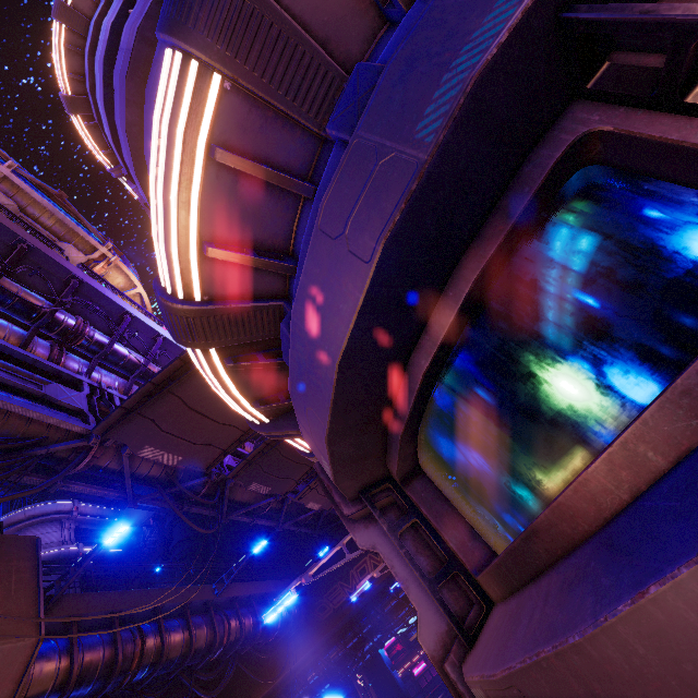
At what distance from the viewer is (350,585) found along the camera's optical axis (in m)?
23.2

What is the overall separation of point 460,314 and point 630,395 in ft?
3.13

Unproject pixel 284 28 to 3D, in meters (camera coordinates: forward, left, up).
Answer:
(2.33, 0.43, 2.14)

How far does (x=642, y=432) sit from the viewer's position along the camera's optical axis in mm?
1534

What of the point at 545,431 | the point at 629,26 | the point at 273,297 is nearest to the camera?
the point at 629,26

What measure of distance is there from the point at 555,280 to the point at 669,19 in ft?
3.56

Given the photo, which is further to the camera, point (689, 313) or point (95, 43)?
point (95, 43)

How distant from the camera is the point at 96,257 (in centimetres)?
1600

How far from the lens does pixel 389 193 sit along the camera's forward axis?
190 centimetres

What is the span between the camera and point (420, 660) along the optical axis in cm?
5884

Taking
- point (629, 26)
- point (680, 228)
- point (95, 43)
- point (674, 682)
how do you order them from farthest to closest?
point (95, 43) > point (680, 228) > point (629, 26) > point (674, 682)

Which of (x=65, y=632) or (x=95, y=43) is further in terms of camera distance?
(x=65, y=632)

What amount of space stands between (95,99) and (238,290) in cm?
1213

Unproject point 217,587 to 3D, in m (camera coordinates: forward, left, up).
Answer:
(16.98, 6.40, -11.60)

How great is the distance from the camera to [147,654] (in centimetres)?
1254

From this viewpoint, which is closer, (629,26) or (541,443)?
(629,26)

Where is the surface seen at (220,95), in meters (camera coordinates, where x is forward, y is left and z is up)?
(2.48, 0.91, 1.80)

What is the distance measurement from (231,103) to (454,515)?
12.8 feet

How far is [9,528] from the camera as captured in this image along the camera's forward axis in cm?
2881

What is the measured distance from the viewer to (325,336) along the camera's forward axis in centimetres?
238

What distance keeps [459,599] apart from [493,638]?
1453 mm

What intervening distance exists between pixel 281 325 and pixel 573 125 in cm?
244

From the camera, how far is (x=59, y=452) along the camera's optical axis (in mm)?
9492
